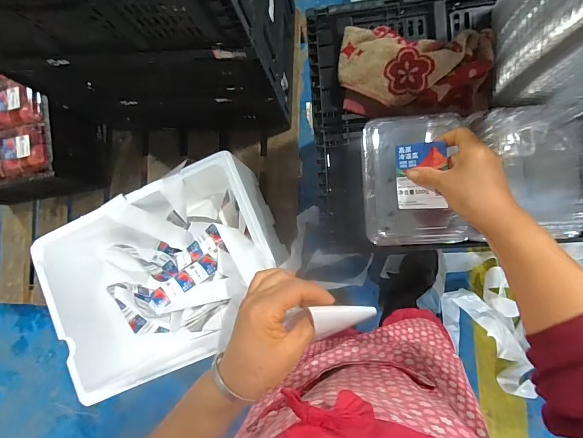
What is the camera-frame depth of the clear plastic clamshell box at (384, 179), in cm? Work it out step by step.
Edge pixels: (416, 115), (416, 245)
True size across the line of sight ≈ 16.6 cm
Size in the image = 245 − 115 = 130 px
Focal length ≈ 350 px
Depth = focal length × true size / size in the image = 350 × 16.6 / 130 = 44.7 cm
